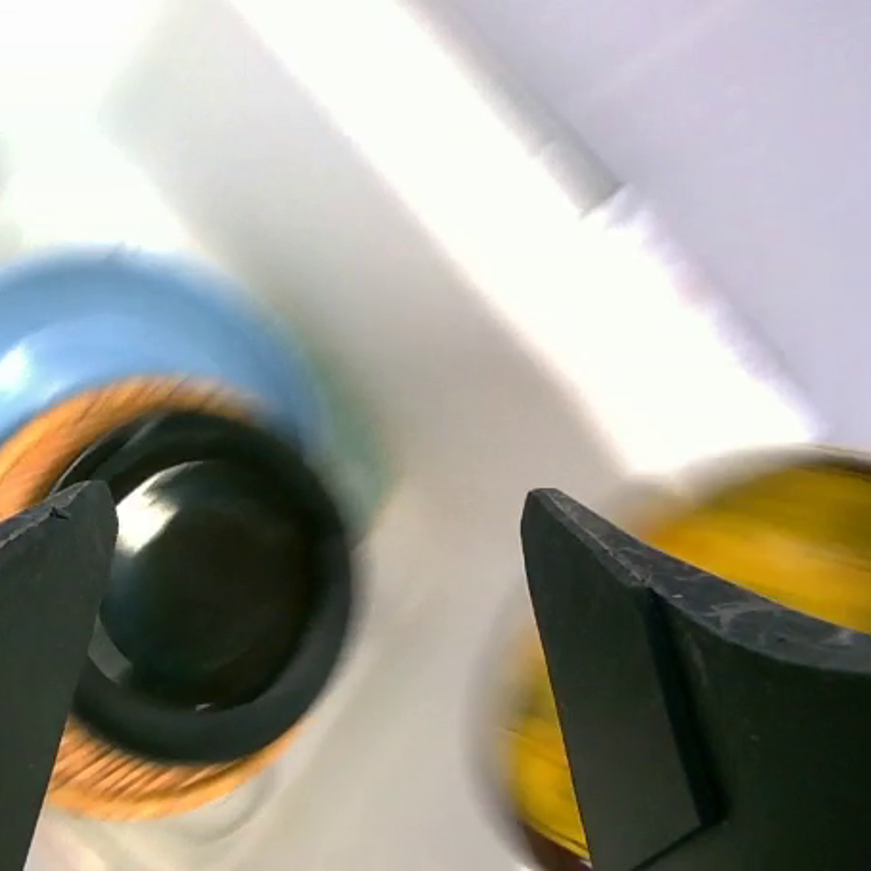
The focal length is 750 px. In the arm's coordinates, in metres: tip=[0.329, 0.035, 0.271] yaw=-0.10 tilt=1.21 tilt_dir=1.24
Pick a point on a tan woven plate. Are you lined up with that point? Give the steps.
Tan woven plate: pixel (98, 780)
Going straight down, the gripper lands at: (60, 565)
Offset right in the picture ~ 0.010 m
Offset up in the picture ~ -0.082 m
Picture right, in the arm's axes = (cos(yaw), sin(yaw)) = (cos(-0.10), sin(-0.10)) = (0.995, -0.100)
Picture up, in the arm's axes = (-sin(yaw), cos(yaw)) = (0.100, 0.995)
Move = offset right * picture right + offset up * picture up = 0.010 * (0.995, -0.100) + (-0.082) * (0.100, 0.995) = (0.002, -0.083) m
Target = tip + move = (0.329, 0.035) + (0.002, -0.083) = (0.331, -0.048) m
Distance to move = sqrt(0.002**2 + (-0.083)**2) = 0.083 m
Lined up (within 0.02 m)? 0.083 >= 0.02, so no
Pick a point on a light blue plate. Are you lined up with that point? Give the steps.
Light blue plate: pixel (64, 324)
Going straight down, the gripper lands at: (60, 565)
Offset right in the picture ~ -0.021 m
Offset up in the picture ~ 0.091 m
Picture right, in the arm's axes = (cos(yaw), sin(yaw)) = (cos(-0.10), sin(-0.10)) = (0.995, -0.100)
Picture up, in the arm's axes = (-sin(yaw), cos(yaw)) = (0.100, 0.995)
Move = offset right * picture right + offset up * picture up = -0.021 * (0.995, -0.100) + 0.091 * (0.100, 0.995) = (-0.012, 0.093) m
Target = tip + move = (0.329, 0.035) + (-0.012, 0.093) = (0.317, 0.128) m
Distance to move = sqrt((-0.012)**2 + 0.093**2) = 0.094 m
Lined up (within 0.02 m)? 0.094 >= 0.02, so no
